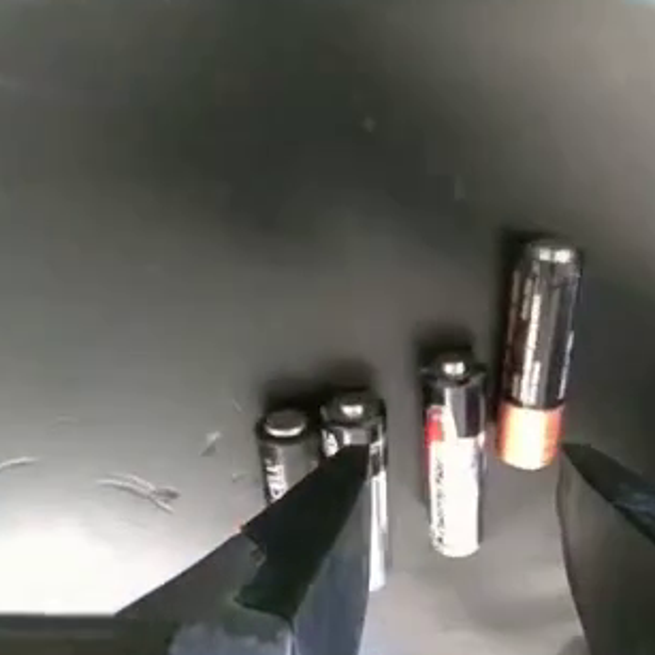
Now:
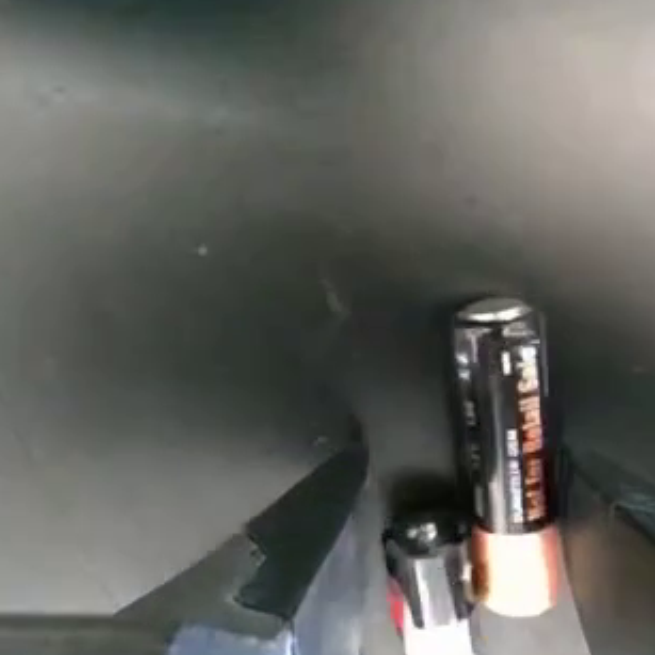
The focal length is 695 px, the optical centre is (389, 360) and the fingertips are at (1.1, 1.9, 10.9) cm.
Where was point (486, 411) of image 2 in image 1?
[530, 322]
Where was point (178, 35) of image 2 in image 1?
out of view
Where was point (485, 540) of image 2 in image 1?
[508, 409]
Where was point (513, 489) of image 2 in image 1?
[539, 380]
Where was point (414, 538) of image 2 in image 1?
[448, 373]
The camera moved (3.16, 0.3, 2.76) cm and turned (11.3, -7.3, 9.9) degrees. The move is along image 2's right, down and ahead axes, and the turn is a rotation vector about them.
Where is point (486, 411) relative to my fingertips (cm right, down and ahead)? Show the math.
In image 1: (530, 322)
Lens distortion: small
With the camera's turn undone = (530, 322) rotated by (-11.3, 7.3, -9.9) degrees = (629, 428)
Parallax in x = 629 − 486 = 143 px
Pixels from centre = 629 − 389 = 240 px
Depth = (focal length × move right − pixels from centre × move ahead) ÷ parallax = (695 × 3.16 − 240 × 2.76) ÷ 143 = (2196.2 − 662.4) ÷ 143 = 1533.8 ÷ 143 = 10.7 cm
Right of the camera = (x − centre x) × depth ÷ focal length = (486 − 389) × 10.7 ÷ 695 = 1.5 cm
Down from the camera = (y − centre y) × depth ÷ focal length = (411 − 360) × 10.7 ÷ 695 = 0.8 cm
From the fingertips = (right, down, depth) − fingertips = (1.5, 0.8, 10.7) − (1.1, 1.9, 10.9) = (0.4, -1.1, -0.2) cm
Would closing now pinch that exact spot? maybe
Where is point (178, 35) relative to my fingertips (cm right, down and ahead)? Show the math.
In image 1: out of view, so can't triangulate
Estimated depth ≈ 9.0 cm
Right of the camera = (x − centre x) × depth ÷ focal length = (178 − 389) × 9.0 ÷ 695 = -2.7 cm
Down from the camera = (y − centre y) × depth ÷ focal length = (35 − 360) × 9.0 ÷ 695 = -4.2 cm
From the fingertips = (right, down, depth) − fingertips = (-2.7, -4.2, 9.0) − (1.1, 1.9, 10.9) = (-3.8, -6.1, -1.9) cm
Would closing now pinch that exact spot? no
